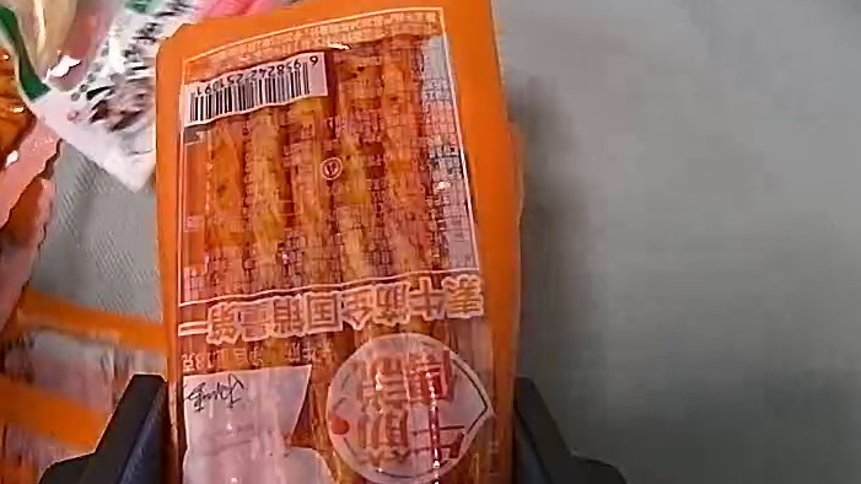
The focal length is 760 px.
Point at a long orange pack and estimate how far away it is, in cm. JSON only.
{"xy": [334, 151], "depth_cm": 10.9}
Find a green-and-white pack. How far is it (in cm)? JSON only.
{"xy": [62, 1], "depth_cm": 16.6}
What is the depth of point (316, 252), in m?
0.10
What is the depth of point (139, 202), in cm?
15.9
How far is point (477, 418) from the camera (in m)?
0.10
